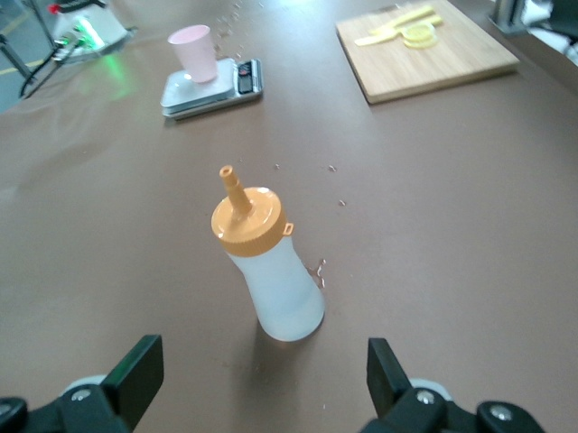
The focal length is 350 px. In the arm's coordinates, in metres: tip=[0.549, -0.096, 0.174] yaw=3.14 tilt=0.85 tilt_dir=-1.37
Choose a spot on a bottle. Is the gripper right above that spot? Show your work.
Bottle: pixel (251, 227)
Spot straight below the gripper: (326, 419)
Error right in the image: about -0.020 m
Error up in the image: about 0.090 m
Image right, in the arm's axes = (cos(yaw), sin(yaw)) = (cos(3.14), sin(3.14)) = (-1.000, 0.002)
Image up, in the arm's axes = (-sin(yaw), cos(yaw)) = (-0.002, -1.000)
Move = error right * image right + error up * image up = -0.020 * (-1.000, 0.002) + 0.090 * (-0.002, -1.000) = (0.020, -0.090) m
Target = tip + move = (0.549, -0.096) + (0.020, -0.090) = (0.569, -0.186) m
Length of the move = sqrt(0.020^2 + (-0.090)^2) = 0.092 m
Lined up (within 0.02 m)? 0.092 >= 0.02, so no
